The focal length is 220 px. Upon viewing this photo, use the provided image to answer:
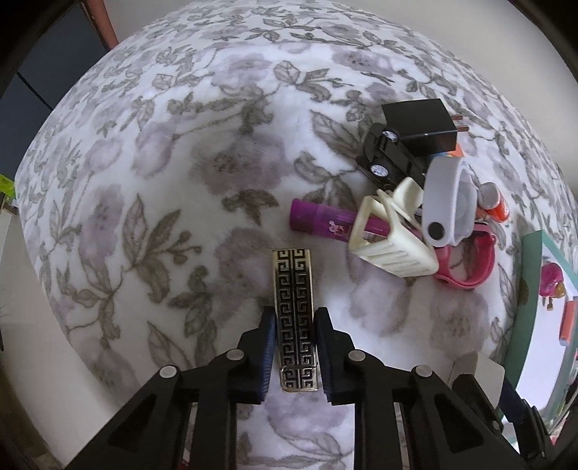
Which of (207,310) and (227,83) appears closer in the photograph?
(207,310)

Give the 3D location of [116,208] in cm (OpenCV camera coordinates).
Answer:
(-14.2, -3.7, 13.4)

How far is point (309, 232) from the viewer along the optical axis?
0.429 feet

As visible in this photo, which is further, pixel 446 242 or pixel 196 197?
pixel 196 197

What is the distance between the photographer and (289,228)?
13.5cm

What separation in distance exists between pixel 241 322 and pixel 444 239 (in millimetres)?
123

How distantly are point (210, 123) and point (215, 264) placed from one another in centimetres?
11.5

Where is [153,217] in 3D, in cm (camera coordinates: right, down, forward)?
(-9.9, -2.6, 13.4)

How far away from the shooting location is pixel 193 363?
0.12 m

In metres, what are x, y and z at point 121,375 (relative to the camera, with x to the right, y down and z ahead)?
(-0.131, 0.093, 0.113)

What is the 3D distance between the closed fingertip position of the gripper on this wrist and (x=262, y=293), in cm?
2.1

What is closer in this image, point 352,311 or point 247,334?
point 247,334

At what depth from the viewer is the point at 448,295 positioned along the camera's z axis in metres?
0.13

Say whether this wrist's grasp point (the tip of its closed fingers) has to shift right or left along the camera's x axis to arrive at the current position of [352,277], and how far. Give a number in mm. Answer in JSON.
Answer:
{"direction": "right", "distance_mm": 37}

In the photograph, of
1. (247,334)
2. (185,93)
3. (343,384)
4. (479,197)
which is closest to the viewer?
(343,384)

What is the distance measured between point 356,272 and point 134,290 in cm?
15.0

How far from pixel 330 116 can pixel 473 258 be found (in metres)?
0.16

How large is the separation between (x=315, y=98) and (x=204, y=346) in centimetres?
20.6

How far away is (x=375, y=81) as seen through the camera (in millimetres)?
164

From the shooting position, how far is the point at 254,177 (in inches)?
5.52

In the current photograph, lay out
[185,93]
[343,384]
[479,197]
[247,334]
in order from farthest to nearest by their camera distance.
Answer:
1. [185,93]
2. [479,197]
3. [247,334]
4. [343,384]

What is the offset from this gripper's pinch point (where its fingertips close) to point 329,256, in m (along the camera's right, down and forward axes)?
(0.022, -0.033, 0.002)

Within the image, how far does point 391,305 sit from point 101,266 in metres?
0.21

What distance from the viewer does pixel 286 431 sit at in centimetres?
11.1

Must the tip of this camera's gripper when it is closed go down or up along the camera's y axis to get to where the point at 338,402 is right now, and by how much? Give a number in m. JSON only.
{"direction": "down", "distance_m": 0.018}

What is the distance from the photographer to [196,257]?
13.0cm

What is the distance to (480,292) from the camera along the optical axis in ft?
0.43
